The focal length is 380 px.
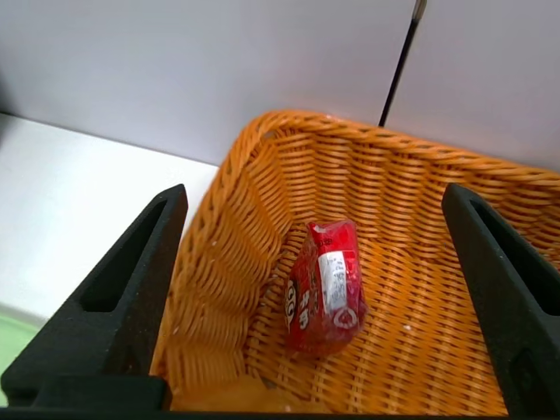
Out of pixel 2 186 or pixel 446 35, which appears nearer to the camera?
pixel 446 35

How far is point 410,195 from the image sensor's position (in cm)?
25.3

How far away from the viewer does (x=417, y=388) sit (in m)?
0.23

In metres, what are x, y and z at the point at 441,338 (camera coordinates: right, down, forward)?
(0.106, 0.084, 0.247)

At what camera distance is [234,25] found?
0.21 meters

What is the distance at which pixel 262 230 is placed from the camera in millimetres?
257

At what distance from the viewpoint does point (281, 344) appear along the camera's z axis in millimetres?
245

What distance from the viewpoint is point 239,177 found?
8.97 inches

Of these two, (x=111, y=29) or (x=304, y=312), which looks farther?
(x=111, y=29)

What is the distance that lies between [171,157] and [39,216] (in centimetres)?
11.8

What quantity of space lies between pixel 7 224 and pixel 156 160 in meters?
0.13

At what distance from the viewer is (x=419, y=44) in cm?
19.1

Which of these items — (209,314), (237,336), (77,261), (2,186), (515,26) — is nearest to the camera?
(515,26)

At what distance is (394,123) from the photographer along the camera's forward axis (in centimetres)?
23.8

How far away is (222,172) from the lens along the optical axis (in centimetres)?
22.3

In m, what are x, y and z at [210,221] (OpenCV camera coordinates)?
(-0.037, 0.007, 0.204)

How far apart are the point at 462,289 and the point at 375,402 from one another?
0.330 feet

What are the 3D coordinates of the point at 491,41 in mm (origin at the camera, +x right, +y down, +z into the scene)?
(100, -80, 178)

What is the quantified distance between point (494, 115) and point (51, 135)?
36.7 centimetres

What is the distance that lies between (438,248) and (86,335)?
248 millimetres

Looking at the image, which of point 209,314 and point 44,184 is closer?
point 209,314

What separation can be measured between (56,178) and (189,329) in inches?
8.83

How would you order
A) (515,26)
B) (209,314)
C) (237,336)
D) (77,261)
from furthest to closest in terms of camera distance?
(77,261) > (237,336) > (209,314) > (515,26)
